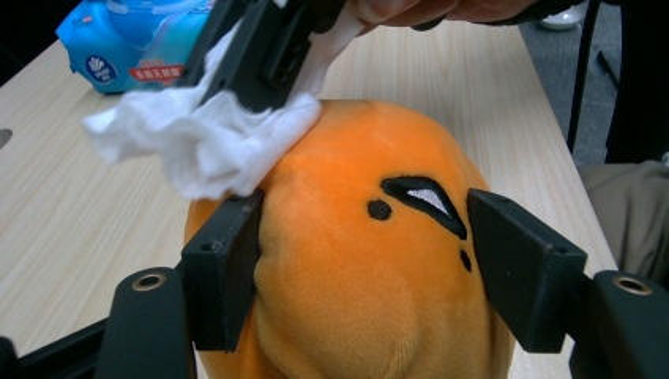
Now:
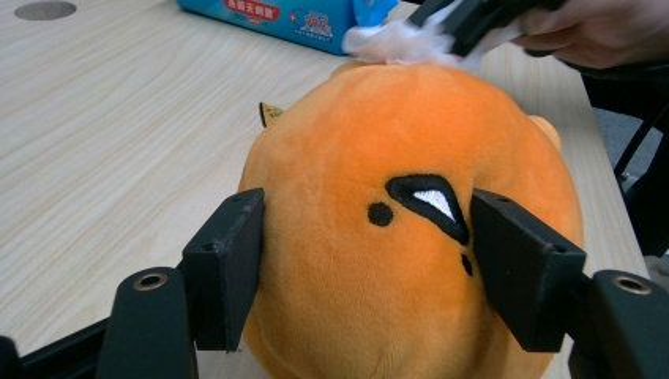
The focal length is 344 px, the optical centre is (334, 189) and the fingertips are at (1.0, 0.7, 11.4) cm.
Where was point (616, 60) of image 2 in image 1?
[519, 5]
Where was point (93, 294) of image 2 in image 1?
out of view
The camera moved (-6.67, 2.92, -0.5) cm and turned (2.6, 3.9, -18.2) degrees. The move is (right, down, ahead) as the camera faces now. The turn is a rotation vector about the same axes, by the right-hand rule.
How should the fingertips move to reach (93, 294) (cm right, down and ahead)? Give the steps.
Match in image 1: out of view, so can't triangulate
Depth by eye ≈ 15.2 cm
Right of the camera ≈ -10.8 cm
Down from the camera ≈ 4.7 cm
Offset = (right, down, depth) - fingertips = (-10.8, 4.7, 15.2) - (1.0, 0.7, 11.4) = (-11.8, 4.0, 3.8) cm
Between the fingers? no
